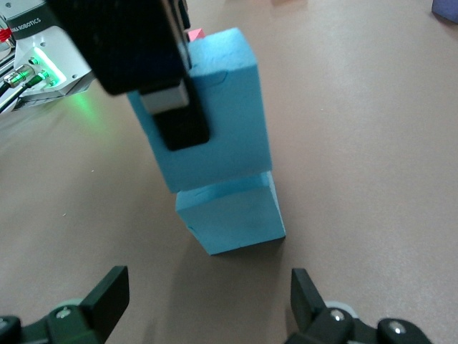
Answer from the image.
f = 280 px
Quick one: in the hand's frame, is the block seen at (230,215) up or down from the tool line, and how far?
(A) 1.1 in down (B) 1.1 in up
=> (B) 1.1 in up
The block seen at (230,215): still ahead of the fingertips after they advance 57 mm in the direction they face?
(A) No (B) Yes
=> (A) No
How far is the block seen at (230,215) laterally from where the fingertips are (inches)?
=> 0.4 in to the right
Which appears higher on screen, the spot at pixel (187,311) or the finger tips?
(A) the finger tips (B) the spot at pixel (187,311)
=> (A) the finger tips
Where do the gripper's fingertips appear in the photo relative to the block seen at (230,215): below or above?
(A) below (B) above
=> (A) below
